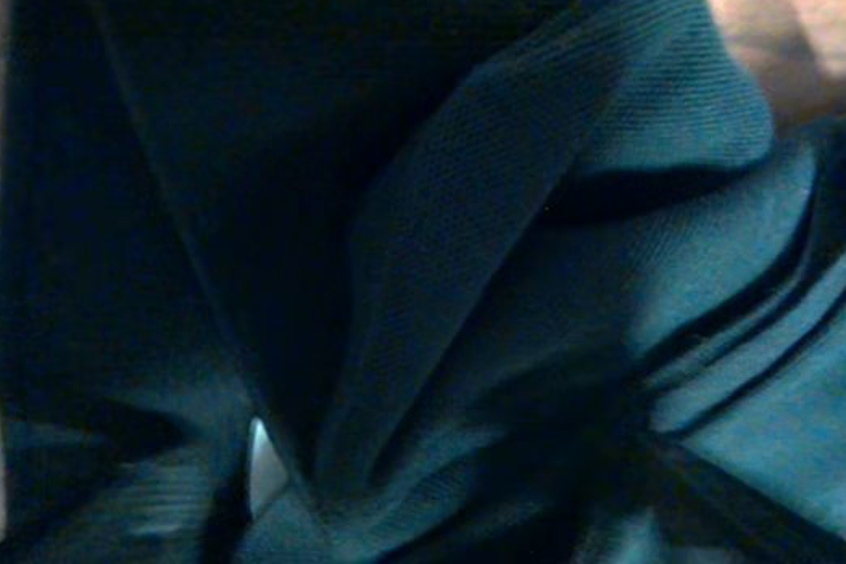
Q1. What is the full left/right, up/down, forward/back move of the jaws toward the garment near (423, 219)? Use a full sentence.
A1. Expressed in the hand's own frame, the displacement to the garment is 0.2 cm to the right, 4.5 cm up and 0.3 cm forward.

